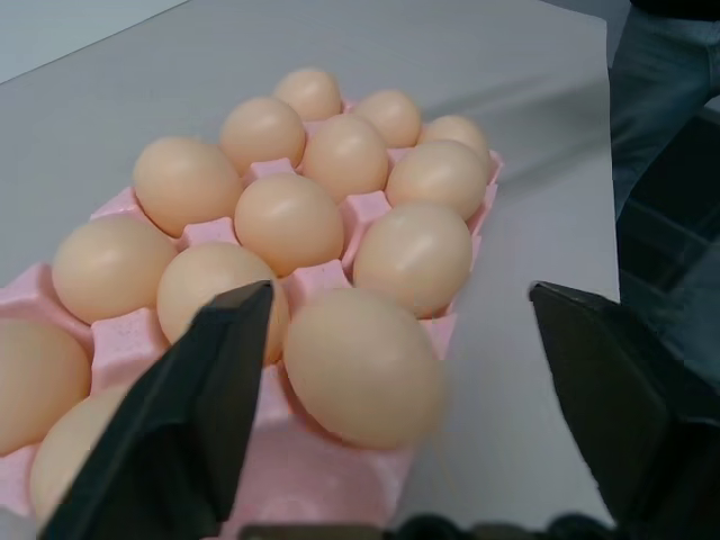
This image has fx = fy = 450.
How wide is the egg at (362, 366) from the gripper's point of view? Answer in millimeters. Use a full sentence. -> Side to side, the width of the egg at (362, 366) is about 48 millimeters.
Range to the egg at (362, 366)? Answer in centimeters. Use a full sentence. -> The egg at (362, 366) has a depth from the camera of 11.4 centimeters.
